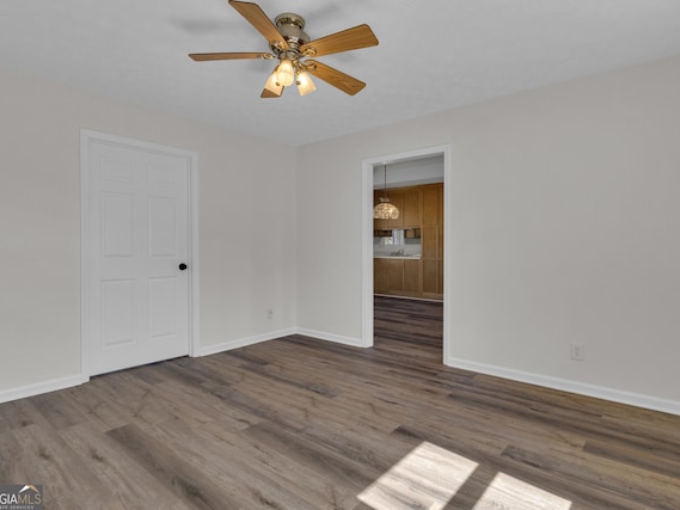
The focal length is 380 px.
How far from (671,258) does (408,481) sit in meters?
2.37

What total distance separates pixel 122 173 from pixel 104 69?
96 centimetres

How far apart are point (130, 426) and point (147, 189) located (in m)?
2.21

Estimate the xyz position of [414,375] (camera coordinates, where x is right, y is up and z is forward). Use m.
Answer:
(0.67, -1.09, 3.45)

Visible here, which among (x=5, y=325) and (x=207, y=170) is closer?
(x=5, y=325)

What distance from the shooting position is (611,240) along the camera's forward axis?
285 centimetres

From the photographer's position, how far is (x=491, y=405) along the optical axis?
9.13 feet

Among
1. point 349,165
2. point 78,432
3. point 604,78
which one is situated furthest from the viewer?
point 349,165

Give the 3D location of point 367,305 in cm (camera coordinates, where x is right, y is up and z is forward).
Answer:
(32, -58, 445)

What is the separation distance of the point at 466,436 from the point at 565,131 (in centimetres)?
244

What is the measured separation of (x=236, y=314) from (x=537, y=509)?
3.48 m

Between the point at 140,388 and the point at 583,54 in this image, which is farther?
the point at 140,388

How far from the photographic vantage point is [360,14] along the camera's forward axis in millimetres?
2195

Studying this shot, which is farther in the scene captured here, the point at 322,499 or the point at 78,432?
the point at 78,432

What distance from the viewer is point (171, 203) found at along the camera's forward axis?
12.9ft

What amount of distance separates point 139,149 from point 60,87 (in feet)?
2.39

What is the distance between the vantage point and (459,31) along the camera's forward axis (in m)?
2.35

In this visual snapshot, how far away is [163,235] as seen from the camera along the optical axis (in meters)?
3.88

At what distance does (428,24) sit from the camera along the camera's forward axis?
2283 mm

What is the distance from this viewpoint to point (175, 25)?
233cm

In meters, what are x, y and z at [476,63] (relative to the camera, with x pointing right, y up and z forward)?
(0.99, 1.39, 2.77)

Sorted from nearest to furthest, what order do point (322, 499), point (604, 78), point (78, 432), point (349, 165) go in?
point (322, 499), point (78, 432), point (604, 78), point (349, 165)

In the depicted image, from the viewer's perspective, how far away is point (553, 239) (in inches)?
122
